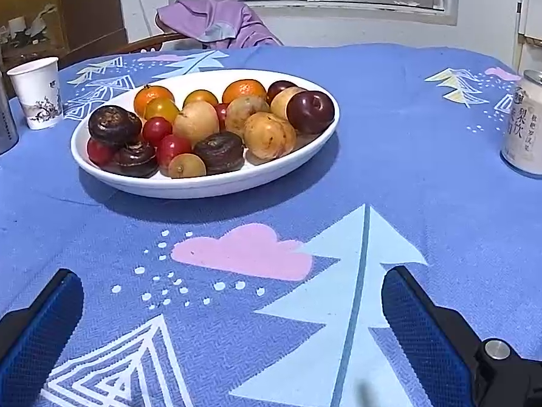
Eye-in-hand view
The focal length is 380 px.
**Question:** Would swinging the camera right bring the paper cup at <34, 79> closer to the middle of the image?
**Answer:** no

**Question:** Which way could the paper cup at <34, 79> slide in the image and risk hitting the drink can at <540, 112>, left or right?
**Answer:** right

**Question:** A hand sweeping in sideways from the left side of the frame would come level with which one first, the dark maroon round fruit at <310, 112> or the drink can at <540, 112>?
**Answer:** the dark maroon round fruit

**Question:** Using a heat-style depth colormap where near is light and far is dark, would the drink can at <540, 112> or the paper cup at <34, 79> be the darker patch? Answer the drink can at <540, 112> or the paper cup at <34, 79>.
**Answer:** the paper cup

